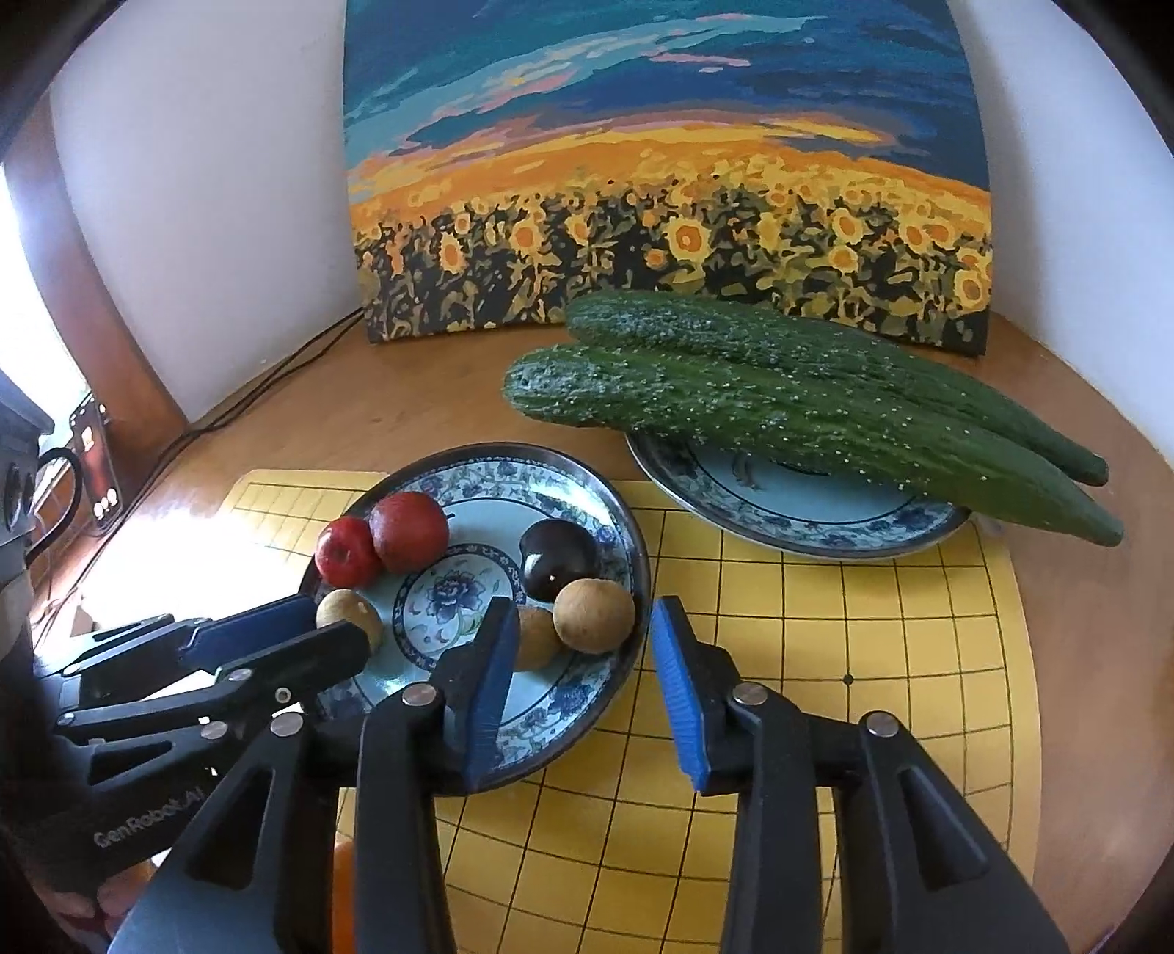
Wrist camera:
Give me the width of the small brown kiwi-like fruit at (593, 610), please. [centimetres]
2.4 centimetres
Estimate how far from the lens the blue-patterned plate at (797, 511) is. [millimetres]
160 millimetres
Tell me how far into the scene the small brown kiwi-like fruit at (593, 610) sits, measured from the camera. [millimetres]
125 millimetres
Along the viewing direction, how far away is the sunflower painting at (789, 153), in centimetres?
19.7 centimetres
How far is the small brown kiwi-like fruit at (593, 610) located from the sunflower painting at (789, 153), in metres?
0.279 metres
